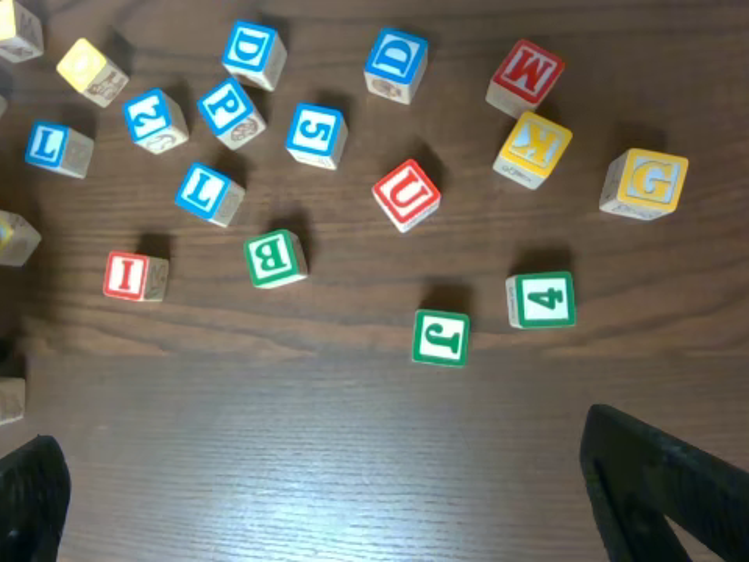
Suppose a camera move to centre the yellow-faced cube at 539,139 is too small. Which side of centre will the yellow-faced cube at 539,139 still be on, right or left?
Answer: Right
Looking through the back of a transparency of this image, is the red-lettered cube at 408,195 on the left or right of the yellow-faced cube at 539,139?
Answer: Right
